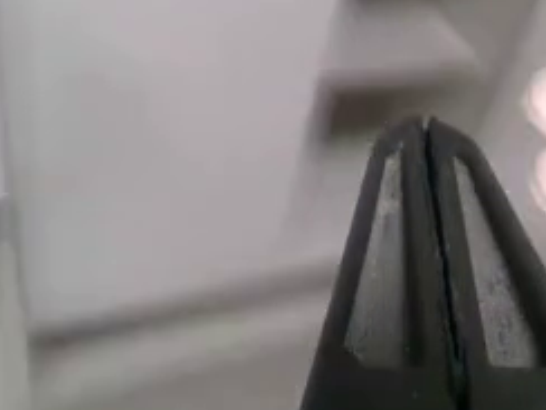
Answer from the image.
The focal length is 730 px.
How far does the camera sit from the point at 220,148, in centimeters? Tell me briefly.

Its depth is about 56.5 centimeters.

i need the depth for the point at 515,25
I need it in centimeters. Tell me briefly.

60.3 centimeters or so.

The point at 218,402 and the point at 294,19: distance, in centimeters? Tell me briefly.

Estimated: 42.9 centimeters.

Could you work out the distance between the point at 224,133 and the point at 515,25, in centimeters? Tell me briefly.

Roughly 26.8 centimeters.

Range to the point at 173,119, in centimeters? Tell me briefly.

Roughly 52.3 centimeters from the viewpoint.

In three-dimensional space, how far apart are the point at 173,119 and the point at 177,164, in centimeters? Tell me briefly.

4.7 centimeters

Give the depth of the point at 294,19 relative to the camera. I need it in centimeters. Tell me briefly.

50.0 centimeters or so.

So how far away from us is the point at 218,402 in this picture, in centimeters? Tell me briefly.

It's 76.7 centimeters away.

